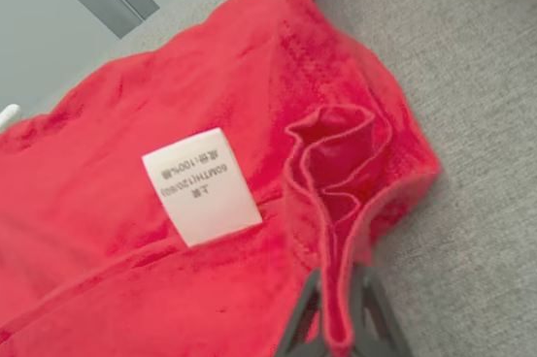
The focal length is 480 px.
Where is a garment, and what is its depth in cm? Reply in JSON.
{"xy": [84, 332], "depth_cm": 16.8}
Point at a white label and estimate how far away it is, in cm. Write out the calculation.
Pixel: (192, 167)
Edge pixels: (180, 140), (222, 235)
Span in pixels = √((222 − 180)² + (235 − 140)²) = 104 px
Real span ≈ 3.2 cm
Depth = focal length × real span / span in pixels = 480 × 3.2 / 104 = 14.8 cm
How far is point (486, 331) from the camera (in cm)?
11.9
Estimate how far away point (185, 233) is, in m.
0.15
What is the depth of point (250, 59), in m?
0.20
